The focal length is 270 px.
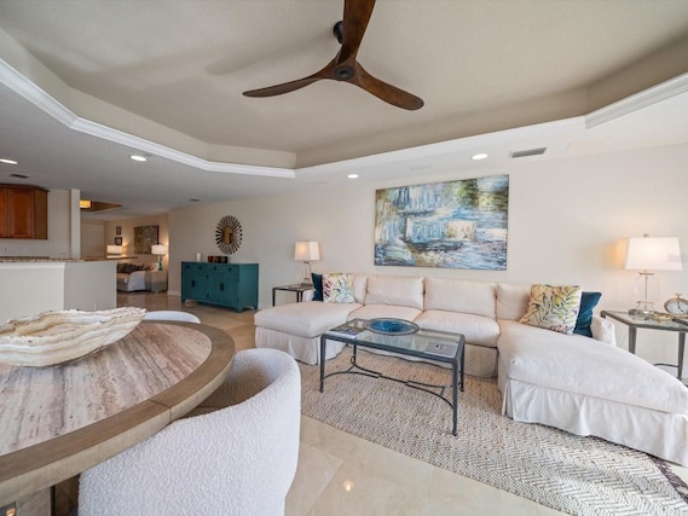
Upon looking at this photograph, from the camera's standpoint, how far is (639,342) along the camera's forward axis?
2878mm

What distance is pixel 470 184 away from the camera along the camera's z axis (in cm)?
339

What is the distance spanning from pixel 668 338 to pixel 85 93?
5714mm

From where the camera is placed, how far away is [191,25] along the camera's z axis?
160cm

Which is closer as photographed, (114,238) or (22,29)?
(22,29)

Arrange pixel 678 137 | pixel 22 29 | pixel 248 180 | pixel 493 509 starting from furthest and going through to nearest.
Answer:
pixel 248 180 → pixel 678 137 → pixel 22 29 → pixel 493 509

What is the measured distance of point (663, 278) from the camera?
2.77 m

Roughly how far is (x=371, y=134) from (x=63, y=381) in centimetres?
326

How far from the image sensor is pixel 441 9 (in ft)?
5.14

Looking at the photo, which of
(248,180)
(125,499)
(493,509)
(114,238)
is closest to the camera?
(125,499)

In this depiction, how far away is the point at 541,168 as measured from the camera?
3.15 m

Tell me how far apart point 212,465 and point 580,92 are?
3.43 m

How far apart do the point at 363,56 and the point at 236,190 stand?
10.2 feet

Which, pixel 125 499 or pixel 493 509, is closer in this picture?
pixel 125 499

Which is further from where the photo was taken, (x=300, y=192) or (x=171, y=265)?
(x=171, y=265)

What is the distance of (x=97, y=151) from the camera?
2622 millimetres

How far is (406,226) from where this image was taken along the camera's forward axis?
3753 millimetres

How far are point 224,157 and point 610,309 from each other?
4598mm

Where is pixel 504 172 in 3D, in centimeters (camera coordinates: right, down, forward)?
(181, -98, 327)

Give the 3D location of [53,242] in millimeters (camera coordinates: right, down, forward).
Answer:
(-4931, -268, 4305)

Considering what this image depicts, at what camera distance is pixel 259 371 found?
1.14 meters

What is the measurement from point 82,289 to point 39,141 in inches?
86.5

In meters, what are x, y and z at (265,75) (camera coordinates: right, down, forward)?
(-0.62, -1.41, 2.07)
